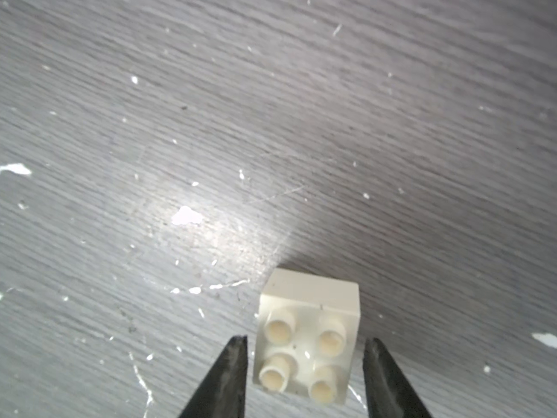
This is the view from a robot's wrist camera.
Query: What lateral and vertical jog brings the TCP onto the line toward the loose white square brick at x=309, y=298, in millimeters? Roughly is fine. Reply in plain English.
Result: 8 mm to the left and 20 mm up, then it's aligned.
